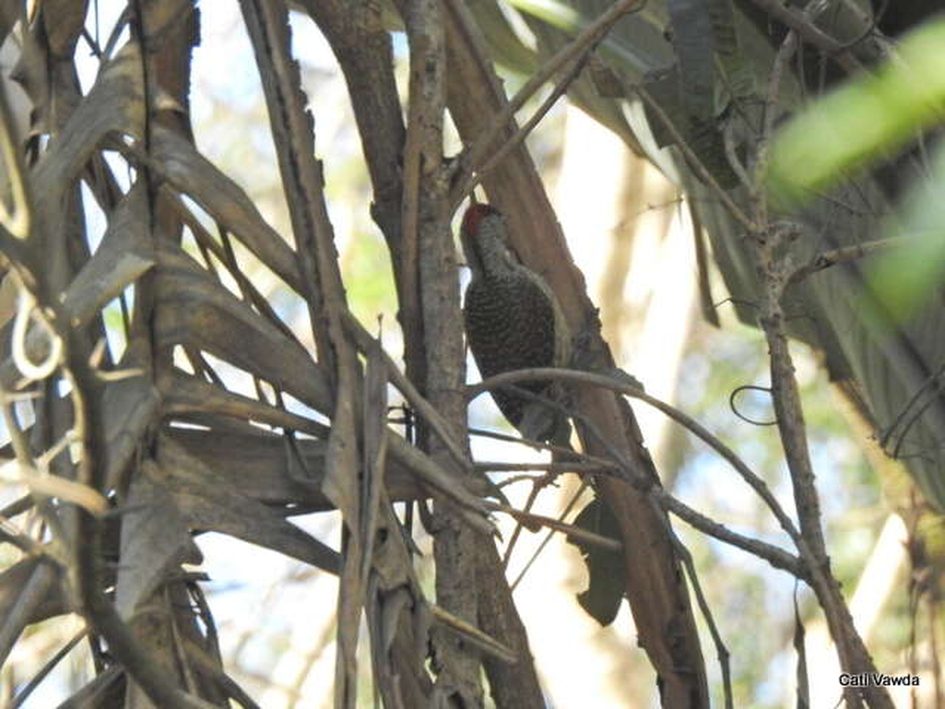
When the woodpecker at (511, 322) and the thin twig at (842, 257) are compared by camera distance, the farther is the woodpecker.
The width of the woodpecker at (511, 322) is 7.5 cm.
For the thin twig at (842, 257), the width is 0.9 cm.
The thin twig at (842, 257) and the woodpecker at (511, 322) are 41.7 cm apart.
